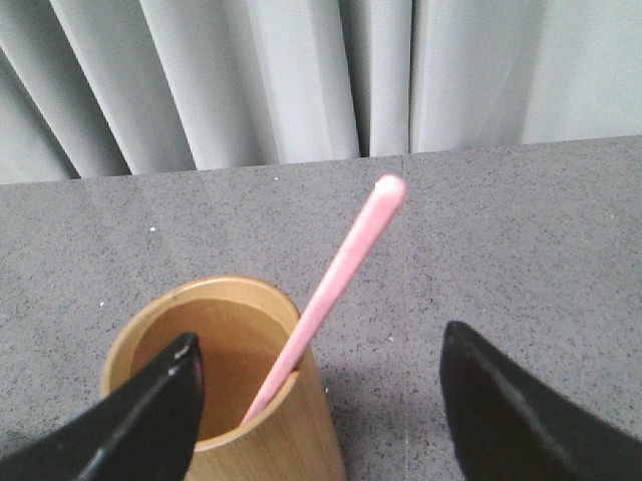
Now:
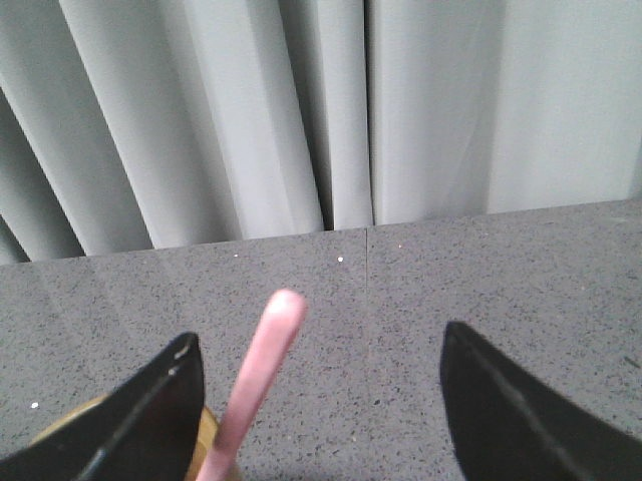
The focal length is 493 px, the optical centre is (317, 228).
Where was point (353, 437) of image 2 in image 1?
[390, 338]
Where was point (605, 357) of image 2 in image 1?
[627, 278]
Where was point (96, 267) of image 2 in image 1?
[145, 185]
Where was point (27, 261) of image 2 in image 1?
[78, 177]
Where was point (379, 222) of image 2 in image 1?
[415, 150]
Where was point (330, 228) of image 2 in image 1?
[366, 155]
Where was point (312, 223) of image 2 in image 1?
[349, 150]
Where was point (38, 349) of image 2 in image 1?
[99, 256]
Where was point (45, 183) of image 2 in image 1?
[93, 103]
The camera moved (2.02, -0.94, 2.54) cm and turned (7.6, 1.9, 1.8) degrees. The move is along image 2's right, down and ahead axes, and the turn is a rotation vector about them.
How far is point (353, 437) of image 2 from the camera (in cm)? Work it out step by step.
Same point in image 1: (390, 338)
Lens distortion: small
With the camera's turn undone = (390, 338) rotated by (-7.6, -1.9, -1.8) degrees = (380, 406)
Disparity in y = 406 − 437 = -31 px
Pixels from centre = 406 − 228 = 178 px
Depth = (focal length × move down − pixels from centre × move ahead) ÷ disparity = (493 × (-0.94) − 178 × 2.54) ÷ (-31) = (-463.42 − 452.12) ÷ (-31) = -915.54 ÷ (-31) = 29.5 cm
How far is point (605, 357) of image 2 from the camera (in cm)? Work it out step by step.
Same point in image 1: (627, 278)
Lens distortion: small
With the camera's turn undone = (627, 278) rotated by (-7.6, -1.9, -1.8) degrees = (613, 334)
Disparity in y = 334 − 357 = -23 px
Pixels from centre = 334 − 228 = 106 px
Depth = (focal length × move down − pixels from centre × move ahead) ÷ disparity = (493 × (-0.94) − 106 × 2.54) ÷ (-23) = (-463.42 − 269.24) ÷ (-23) = -732.66 ÷ (-23) = 31.9 cm
